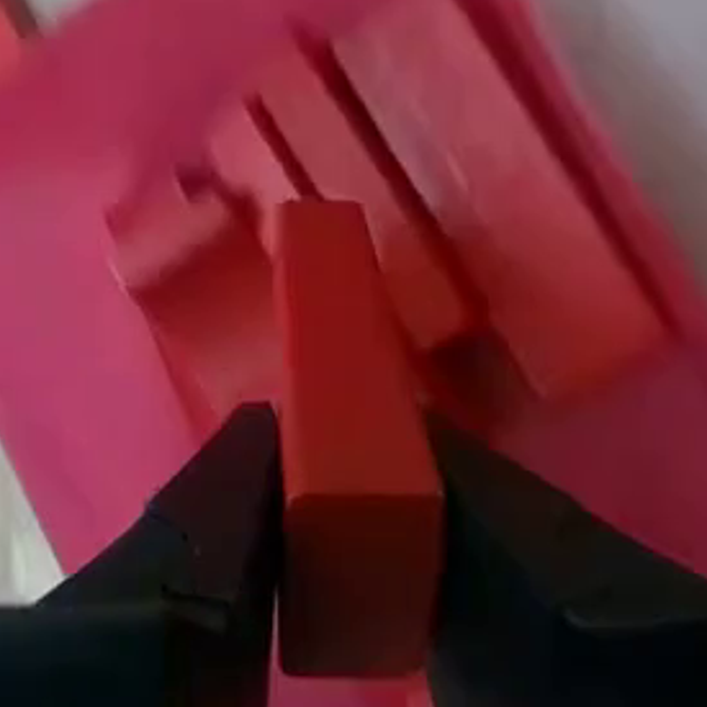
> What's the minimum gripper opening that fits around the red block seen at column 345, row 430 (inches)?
Just about 0.5 in.
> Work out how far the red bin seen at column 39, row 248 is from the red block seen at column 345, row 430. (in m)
They're about 0.163 m apart.
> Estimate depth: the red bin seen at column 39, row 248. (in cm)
Around 23.0 cm.
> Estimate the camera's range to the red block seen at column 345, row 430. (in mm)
I'd estimate 84 mm.
